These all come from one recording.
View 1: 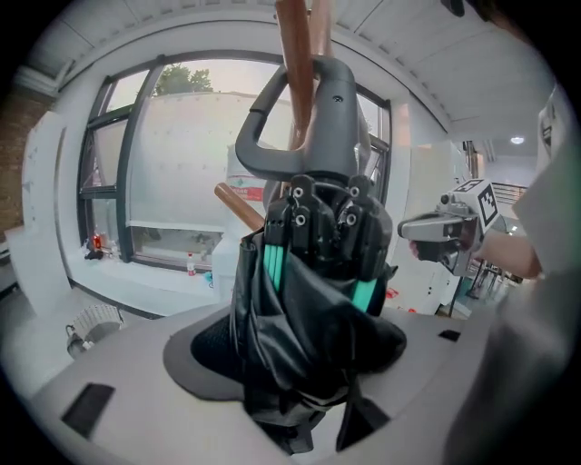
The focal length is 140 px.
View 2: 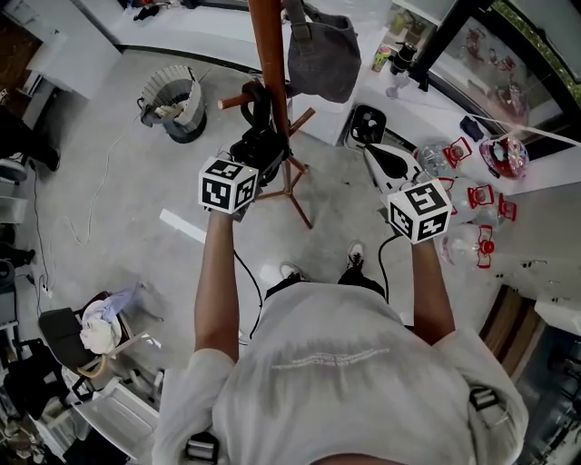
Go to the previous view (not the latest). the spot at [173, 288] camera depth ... 81.7 centimetres.
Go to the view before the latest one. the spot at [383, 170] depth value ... 125.5 centimetres.
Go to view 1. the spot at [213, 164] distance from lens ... 97.5 centimetres.
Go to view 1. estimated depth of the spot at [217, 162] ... 97.8 centimetres.
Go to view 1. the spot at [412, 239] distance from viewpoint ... 17.4 centimetres.
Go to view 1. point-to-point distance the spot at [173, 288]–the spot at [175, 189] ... 80.9 centimetres.
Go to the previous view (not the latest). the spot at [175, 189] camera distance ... 94.6 centimetres.
